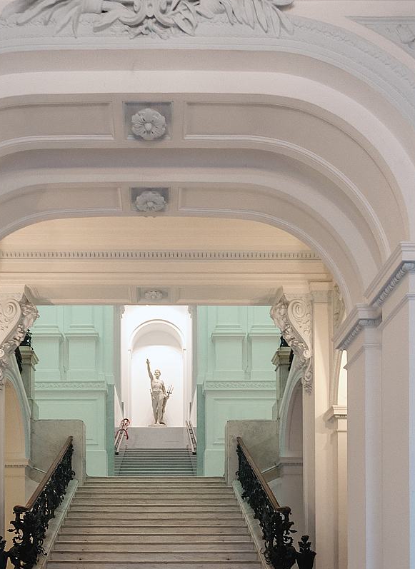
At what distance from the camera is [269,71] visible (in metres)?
7.77

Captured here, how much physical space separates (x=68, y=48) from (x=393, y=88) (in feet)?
6.55

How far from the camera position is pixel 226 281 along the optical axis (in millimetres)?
14066

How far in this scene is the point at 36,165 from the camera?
9.32 meters

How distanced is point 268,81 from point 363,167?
92 cm

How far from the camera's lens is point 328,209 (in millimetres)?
9356

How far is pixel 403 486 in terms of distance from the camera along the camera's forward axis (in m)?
7.32

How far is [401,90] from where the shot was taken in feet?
24.1

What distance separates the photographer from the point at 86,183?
9545mm

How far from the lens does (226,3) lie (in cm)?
732

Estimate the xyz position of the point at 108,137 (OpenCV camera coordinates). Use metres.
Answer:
(-0.72, -1.06, 8.71)

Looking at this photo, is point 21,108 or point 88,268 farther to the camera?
point 88,268

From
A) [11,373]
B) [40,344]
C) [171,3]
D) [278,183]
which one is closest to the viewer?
[171,3]

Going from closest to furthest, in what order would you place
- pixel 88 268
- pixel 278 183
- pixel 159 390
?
1. pixel 278 183
2. pixel 88 268
3. pixel 159 390

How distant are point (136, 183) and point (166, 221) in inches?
143

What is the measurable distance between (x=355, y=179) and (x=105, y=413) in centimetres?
1559

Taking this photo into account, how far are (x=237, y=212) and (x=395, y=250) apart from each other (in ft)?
9.80

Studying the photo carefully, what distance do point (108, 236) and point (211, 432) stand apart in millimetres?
10782

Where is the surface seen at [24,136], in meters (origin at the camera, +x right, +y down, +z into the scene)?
(-1.30, -1.06, 8.54)

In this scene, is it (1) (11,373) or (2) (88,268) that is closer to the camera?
(2) (88,268)

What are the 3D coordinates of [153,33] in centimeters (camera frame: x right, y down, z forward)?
(-33, -152, 736)

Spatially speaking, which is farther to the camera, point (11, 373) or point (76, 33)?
point (11, 373)

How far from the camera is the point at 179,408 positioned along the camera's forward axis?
30.3 meters
